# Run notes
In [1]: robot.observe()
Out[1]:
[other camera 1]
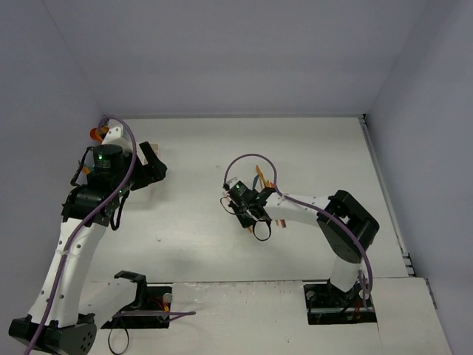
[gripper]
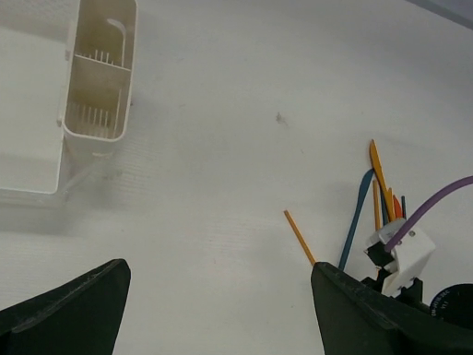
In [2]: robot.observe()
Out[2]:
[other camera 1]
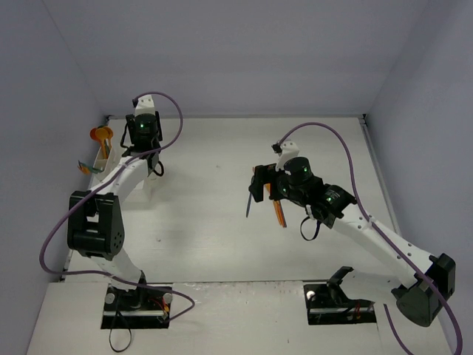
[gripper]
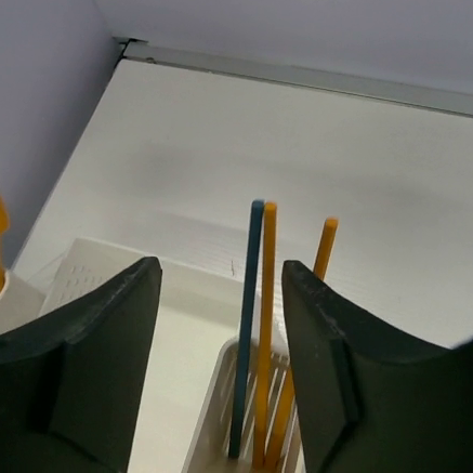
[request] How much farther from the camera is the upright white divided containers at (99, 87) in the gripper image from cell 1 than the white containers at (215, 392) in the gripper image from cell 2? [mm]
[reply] 123 mm.
